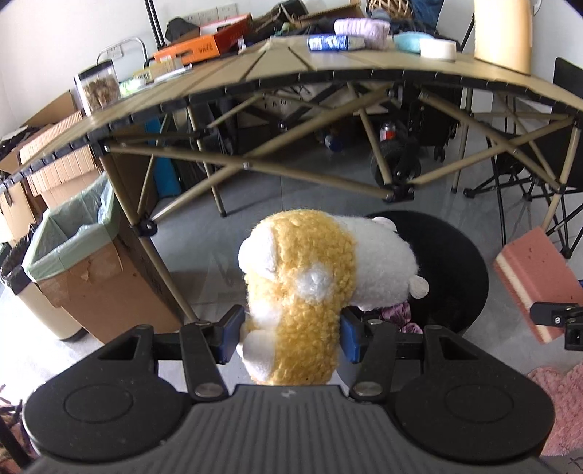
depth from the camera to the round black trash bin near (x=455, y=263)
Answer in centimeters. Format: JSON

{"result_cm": 36.0}

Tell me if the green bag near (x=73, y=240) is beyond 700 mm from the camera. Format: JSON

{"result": false}

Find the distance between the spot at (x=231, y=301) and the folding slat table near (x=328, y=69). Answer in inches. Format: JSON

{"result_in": 22.5}

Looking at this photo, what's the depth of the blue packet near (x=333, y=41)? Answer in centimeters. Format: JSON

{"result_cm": 31.8}

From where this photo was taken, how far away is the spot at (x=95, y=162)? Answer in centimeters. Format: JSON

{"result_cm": 67.8}

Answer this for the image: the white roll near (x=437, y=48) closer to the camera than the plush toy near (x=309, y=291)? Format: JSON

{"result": false}

